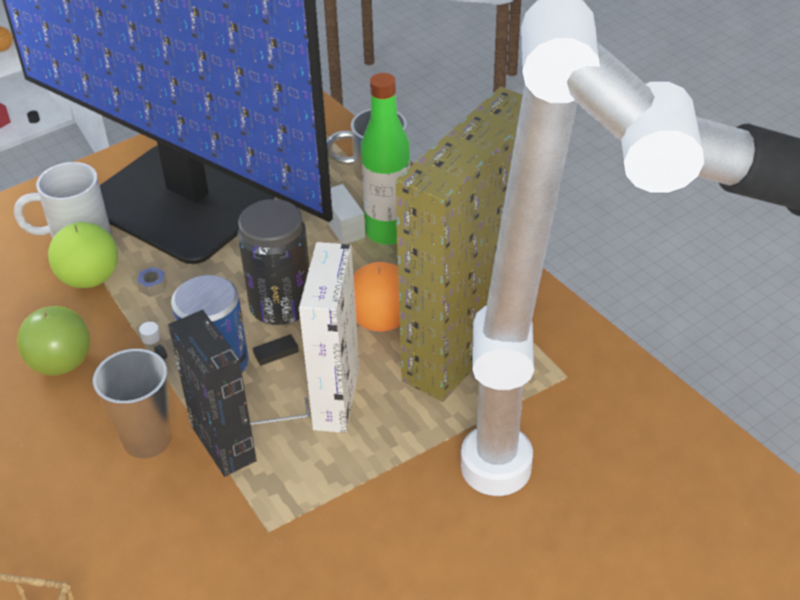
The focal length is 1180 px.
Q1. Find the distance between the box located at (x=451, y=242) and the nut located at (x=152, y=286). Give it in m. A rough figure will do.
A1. 0.5 meters.

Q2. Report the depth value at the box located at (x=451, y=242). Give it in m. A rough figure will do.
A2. 1.2 meters.

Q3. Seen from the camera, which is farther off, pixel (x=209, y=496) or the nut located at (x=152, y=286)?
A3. The nut located at (x=152, y=286).

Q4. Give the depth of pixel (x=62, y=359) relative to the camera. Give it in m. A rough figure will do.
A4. 1.3 meters.

